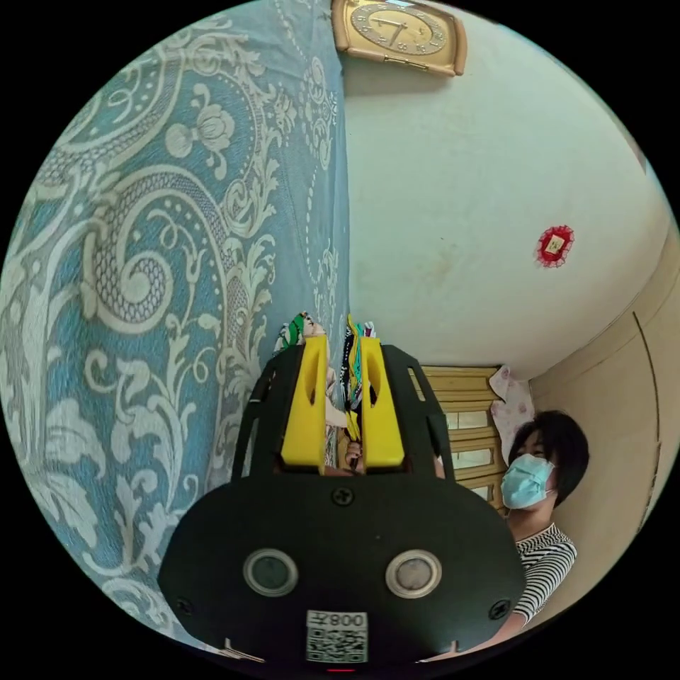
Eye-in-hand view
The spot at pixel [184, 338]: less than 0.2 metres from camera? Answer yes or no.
Yes.

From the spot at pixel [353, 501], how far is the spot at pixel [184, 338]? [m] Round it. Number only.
0.12

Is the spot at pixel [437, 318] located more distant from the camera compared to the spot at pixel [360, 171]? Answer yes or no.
Yes.

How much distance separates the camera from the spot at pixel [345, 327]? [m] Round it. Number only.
1.22

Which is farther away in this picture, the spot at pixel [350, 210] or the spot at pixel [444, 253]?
spot at pixel [444, 253]

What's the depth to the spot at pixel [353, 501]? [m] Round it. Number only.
0.05

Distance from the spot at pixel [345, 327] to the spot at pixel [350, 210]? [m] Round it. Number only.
0.66

